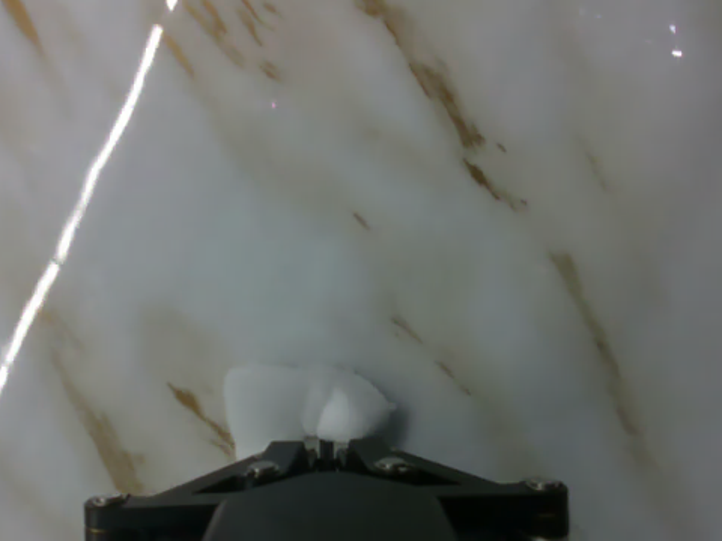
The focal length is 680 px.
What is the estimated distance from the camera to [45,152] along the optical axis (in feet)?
0.928

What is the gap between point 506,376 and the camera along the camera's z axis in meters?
0.252

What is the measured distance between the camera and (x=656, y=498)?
0.800 ft

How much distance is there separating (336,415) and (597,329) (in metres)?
0.099

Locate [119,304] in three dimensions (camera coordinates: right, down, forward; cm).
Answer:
(-10.0, 1.4, 27.8)

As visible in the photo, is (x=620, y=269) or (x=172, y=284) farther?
(x=172, y=284)

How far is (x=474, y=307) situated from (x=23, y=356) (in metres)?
0.190

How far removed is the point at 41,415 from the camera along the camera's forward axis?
0.285 m

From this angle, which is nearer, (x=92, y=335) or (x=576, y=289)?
(x=576, y=289)

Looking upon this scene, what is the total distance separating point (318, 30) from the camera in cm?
26.2

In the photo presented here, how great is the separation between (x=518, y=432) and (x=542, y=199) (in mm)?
86

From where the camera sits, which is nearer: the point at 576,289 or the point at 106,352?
the point at 576,289

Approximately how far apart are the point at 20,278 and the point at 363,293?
148 millimetres

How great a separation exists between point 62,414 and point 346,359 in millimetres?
124

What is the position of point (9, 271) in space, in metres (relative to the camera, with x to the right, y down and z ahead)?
(-0.150, 0.000, 0.287)

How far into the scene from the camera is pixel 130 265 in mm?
277

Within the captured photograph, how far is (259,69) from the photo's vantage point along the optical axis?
0.874 feet

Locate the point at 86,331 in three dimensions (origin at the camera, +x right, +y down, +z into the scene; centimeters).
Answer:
(-11.4, 2.5, 28.1)

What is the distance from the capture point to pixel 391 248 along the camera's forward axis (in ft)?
0.849

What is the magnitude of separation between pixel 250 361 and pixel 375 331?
52mm

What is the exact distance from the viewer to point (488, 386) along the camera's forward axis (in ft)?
0.831
